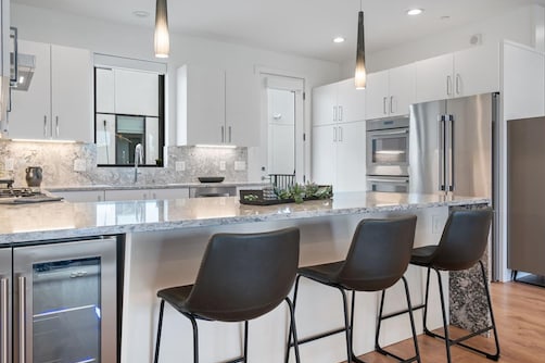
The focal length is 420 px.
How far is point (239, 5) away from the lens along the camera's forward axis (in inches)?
166

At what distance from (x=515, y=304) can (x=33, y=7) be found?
17.2 feet

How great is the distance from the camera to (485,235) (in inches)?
93.9

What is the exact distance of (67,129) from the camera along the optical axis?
13.3ft

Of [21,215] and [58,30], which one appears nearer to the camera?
[21,215]

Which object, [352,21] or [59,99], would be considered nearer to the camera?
[59,99]

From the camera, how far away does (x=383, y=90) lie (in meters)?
5.16

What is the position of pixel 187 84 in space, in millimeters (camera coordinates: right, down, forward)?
(-972, -1106, 4727)

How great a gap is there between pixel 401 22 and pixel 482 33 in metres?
0.91

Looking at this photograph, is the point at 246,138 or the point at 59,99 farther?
the point at 246,138

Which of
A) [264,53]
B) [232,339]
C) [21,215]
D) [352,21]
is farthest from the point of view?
[264,53]

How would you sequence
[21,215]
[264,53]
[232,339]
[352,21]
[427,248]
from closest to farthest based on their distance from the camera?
[21,215] → [232,339] → [427,248] → [352,21] → [264,53]

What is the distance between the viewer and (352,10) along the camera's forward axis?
4.40 metres

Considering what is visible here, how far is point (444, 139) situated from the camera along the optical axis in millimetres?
4410

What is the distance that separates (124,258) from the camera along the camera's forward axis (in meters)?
1.67

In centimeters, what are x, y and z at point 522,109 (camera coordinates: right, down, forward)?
(251, -73, 427)

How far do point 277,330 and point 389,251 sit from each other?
730 mm

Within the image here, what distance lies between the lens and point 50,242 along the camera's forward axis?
136 centimetres

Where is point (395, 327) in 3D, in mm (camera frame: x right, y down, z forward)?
(786, 934, 2707)

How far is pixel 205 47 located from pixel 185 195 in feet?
6.48

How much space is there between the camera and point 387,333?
105 inches

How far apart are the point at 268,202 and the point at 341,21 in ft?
10.6

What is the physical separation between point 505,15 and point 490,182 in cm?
189
